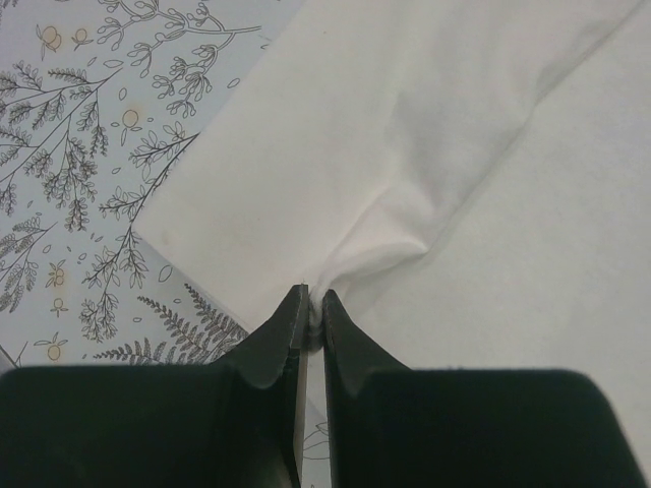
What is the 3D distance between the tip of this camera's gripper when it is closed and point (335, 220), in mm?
49

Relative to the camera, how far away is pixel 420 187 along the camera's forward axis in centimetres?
17.8

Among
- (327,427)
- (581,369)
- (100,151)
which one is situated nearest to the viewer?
(581,369)

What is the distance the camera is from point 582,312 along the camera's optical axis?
16.1 centimetres

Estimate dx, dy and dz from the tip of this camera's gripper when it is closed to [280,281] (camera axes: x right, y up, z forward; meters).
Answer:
(-0.017, 0.002, 0.044)

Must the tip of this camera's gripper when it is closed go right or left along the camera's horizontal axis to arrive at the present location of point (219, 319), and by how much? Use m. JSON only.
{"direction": "left", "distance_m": 0.047}

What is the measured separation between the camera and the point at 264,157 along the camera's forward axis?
0.625 feet

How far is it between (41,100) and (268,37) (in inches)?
5.23

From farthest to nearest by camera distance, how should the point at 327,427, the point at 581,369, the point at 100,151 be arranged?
the point at 100,151
the point at 327,427
the point at 581,369

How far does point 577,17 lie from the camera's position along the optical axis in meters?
0.159

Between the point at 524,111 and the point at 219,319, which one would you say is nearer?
the point at 524,111

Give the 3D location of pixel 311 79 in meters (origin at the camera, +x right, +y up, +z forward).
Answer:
(-0.003, 0.078, 0.185)

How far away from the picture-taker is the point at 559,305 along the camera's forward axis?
0.162 meters

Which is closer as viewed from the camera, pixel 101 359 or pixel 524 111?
pixel 524 111

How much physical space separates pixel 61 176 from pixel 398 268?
18.5 cm

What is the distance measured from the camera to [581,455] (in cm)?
2.9

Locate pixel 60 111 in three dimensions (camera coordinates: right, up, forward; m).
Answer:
(-0.139, 0.074, 0.214)

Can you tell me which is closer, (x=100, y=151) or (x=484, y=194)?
(x=484, y=194)

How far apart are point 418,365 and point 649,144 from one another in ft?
0.417

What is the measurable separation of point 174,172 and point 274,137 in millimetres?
54

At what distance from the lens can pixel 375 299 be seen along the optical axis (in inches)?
7.07

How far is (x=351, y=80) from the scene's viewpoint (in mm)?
181

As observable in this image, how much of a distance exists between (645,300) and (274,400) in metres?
0.165

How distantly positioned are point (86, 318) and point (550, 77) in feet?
0.820

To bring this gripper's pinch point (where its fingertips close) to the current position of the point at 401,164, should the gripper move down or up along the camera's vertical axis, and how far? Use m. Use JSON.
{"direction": "up", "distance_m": 0.056}

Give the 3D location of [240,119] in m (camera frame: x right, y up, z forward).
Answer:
(-0.037, 0.062, 0.192)

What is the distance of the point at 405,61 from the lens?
0.574 ft
